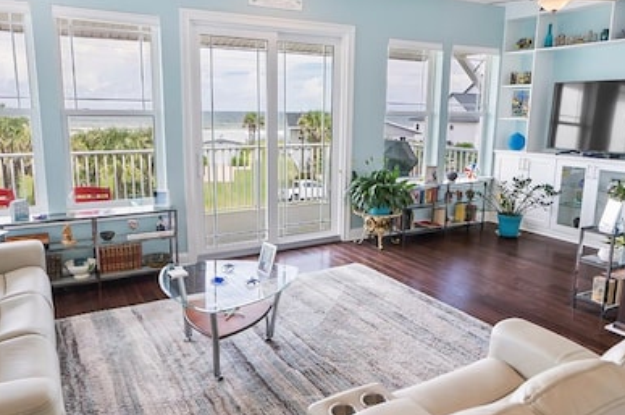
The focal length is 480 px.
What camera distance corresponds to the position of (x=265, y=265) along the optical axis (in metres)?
3.07

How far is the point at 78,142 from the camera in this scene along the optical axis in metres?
3.93

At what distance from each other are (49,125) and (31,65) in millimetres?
468

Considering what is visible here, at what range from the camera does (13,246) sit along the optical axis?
2.92m

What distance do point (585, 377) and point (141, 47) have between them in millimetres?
4059

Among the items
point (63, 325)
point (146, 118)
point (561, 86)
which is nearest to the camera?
point (63, 325)

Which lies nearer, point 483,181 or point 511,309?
point 511,309

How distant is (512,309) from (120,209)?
3.29m

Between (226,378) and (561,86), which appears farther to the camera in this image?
(561,86)

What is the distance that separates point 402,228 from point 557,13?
3232 millimetres

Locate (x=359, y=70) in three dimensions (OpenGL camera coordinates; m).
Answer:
(0.50, 1.49, -5.14)

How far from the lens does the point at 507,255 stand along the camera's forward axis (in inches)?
198

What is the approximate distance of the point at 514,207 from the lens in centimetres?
593

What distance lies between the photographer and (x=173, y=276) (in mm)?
2931

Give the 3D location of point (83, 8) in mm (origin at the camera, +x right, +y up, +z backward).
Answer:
(-1819, 1575, -3690)

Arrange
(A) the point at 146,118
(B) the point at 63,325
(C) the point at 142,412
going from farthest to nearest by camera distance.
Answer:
(A) the point at 146,118 → (B) the point at 63,325 → (C) the point at 142,412

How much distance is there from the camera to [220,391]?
252 cm

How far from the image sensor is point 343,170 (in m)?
5.29

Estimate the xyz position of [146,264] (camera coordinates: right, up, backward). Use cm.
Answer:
(-148, -50, -419)

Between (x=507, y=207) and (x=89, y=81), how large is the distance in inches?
189

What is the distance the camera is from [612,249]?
11.5 feet

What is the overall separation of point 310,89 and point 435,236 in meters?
2.35

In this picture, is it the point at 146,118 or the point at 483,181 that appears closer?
the point at 146,118
